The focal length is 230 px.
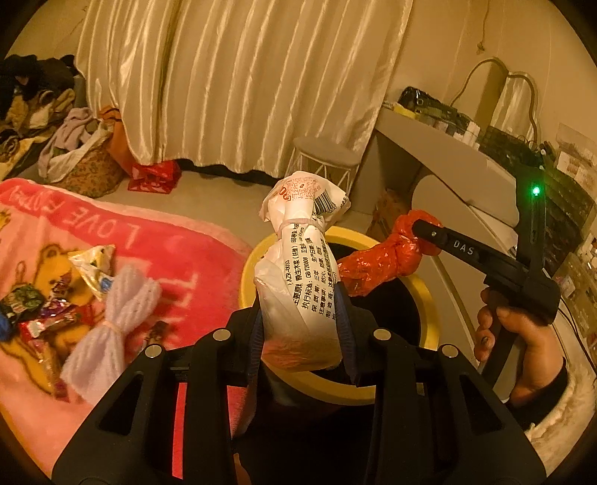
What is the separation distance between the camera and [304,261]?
12.3 cm

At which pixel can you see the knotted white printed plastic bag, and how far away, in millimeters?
(302, 284), 113 millimeters

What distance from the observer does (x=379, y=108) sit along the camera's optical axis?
1.109 m

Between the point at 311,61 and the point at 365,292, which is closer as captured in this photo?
the point at 365,292

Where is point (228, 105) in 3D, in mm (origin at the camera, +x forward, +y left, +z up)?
(1094, 390, 738)

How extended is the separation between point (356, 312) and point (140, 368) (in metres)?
0.087

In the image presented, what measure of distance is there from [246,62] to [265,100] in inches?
10.16

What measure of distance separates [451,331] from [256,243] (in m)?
0.902

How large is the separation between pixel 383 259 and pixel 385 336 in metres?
0.190

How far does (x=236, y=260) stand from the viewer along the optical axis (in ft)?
1.047

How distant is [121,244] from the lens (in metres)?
0.252

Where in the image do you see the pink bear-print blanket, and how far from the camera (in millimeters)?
[180, 269], 258 millimeters

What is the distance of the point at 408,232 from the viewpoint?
0.250 meters

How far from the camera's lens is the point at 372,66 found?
3.106 ft

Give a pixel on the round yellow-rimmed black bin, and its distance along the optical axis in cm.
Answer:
[429, 299], 29.6 cm

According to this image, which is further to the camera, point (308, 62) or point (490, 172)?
point (308, 62)

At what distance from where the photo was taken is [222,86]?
3.359 feet

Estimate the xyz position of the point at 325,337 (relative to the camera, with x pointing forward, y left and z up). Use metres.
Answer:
(0.109, -0.014, -0.051)

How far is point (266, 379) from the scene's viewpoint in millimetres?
216

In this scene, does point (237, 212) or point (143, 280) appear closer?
point (143, 280)
